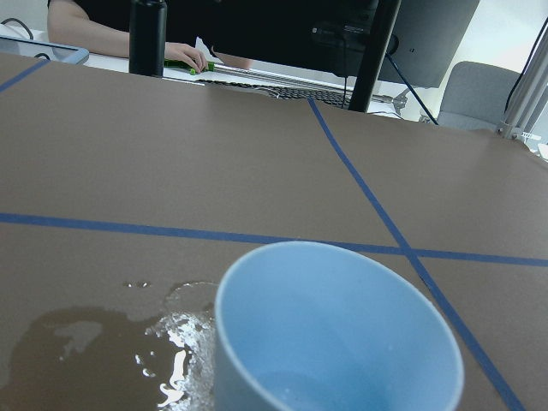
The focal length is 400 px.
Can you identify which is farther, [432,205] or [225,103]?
[225,103]

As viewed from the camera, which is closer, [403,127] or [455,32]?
[403,127]

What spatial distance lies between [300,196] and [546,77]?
560 mm

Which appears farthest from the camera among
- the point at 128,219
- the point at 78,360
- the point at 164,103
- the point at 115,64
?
the point at 115,64

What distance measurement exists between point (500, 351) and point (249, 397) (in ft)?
0.714

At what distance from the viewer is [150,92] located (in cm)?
53.9

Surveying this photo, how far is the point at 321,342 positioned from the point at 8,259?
187 mm

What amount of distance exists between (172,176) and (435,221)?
253 millimetres

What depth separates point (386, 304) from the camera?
14.6 cm

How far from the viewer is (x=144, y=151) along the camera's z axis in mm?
384

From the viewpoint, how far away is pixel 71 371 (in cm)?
17.9

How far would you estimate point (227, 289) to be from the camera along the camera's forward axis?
0.133 metres

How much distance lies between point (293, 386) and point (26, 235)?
191 mm

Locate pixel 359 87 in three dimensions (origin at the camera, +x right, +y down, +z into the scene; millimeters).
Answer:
(157, -215, 730)

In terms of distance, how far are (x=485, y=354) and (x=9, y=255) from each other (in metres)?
0.293

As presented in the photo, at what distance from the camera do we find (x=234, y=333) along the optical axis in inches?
5.78

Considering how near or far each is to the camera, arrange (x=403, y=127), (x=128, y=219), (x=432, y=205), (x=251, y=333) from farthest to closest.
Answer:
(x=403, y=127) > (x=432, y=205) > (x=128, y=219) > (x=251, y=333)

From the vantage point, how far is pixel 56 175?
0.316 metres

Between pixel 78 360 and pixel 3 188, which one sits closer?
pixel 78 360

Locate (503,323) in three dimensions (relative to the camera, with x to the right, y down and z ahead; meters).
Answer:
(0.159, 0.083, 0.273)

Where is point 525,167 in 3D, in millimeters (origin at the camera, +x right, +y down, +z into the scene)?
(381, -56, 597)

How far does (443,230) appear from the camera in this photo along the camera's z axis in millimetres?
370

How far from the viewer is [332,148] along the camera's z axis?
0.498 metres
